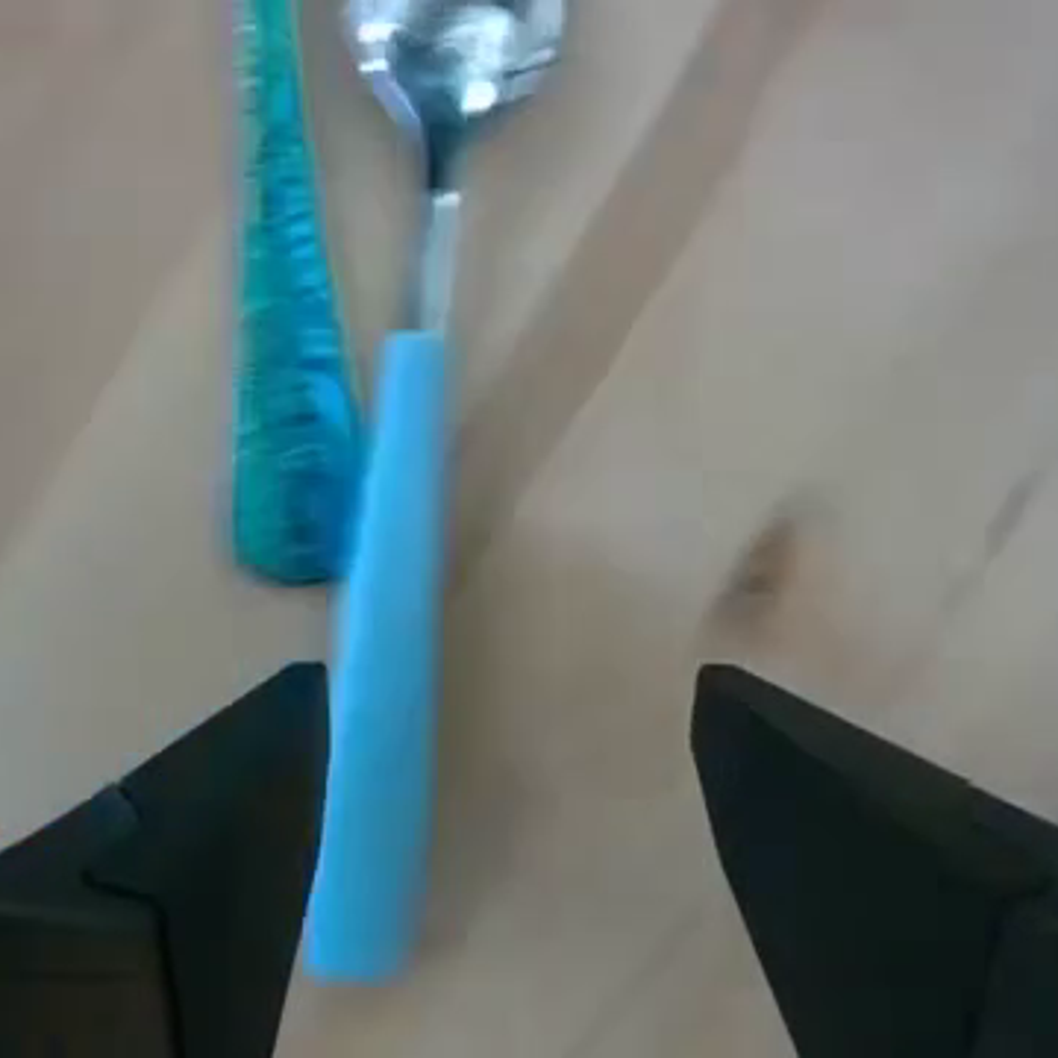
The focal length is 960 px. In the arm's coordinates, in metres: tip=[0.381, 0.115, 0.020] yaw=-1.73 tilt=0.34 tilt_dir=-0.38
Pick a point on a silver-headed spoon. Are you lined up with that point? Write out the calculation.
Silver-headed spoon: at (456, 57)
Going straight down, the gripper lands at: (487, 670)
Offset right in the picture ≈ -0.004 m
Offset up in the picture ≈ 0.084 m
Picture right, in the arm's axes = (cos(yaw), sin(yaw)) = (cos(-1.73), sin(-1.73)) = (-0.159, -0.987)
Picture up, in the arm's axes = (-sin(yaw), cos(yaw)) = (0.987, -0.159)
Move = offset right × picture right + offset up × picture up = -0.004 × (-0.159, -0.987) + 0.084 × (0.987, -0.159) = (0.084, -0.009) m
New position = tip + move = (0.381, 0.115) + (0.084, -0.009) = (0.465, 0.106) m
Distance to move = √(0.084² + (-0.009)²) = 0.084 m
Lined up (within 0.02 m)? 0.084 ≥ 0.02, so no
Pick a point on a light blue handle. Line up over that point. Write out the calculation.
Light blue handle: at (377, 809)
Going straight down, the gripper lands at: (487, 670)
Offset right in the picture ≈ -0.015 m
Offset up in the picture ≈ -0.019 m
Picture right, in the arm's axes = (cos(yaw), sin(yaw)) = (cos(-1.73), sin(-1.73)) = (-0.159, -0.987)
Picture up, in the arm's axes = (-sin(yaw), cos(yaw)) = (0.987, -0.159)
Move = offset right × picture right + offset up × picture up = -0.015 × (-0.159, -0.987) + (-0.019) × (0.987, -0.159) = (-0.016, 0.018) m
New position = tip + move = (0.381, 0.115) + (-0.016, 0.018) = (0.365, 0.133) m
Distance to move = √((-0.016)² + 0.018²) = 0.024 m
Lined up already (within 0.02 m)? 0.024 ≥ 0.02, so no
